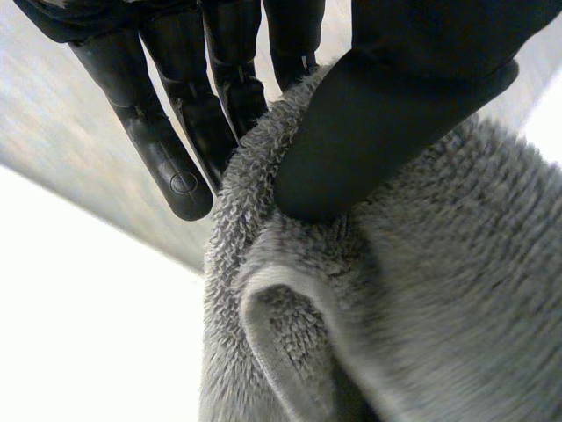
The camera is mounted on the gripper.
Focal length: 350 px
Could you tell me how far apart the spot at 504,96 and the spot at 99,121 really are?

around 22.7 inches

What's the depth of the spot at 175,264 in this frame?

around 20.0 inches

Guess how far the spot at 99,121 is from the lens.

around 19.6 inches

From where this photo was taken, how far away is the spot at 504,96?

around 18.8 inches

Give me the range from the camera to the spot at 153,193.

around 19.9 inches

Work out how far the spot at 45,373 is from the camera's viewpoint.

around 19.3 inches

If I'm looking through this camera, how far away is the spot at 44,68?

around 19.3 inches

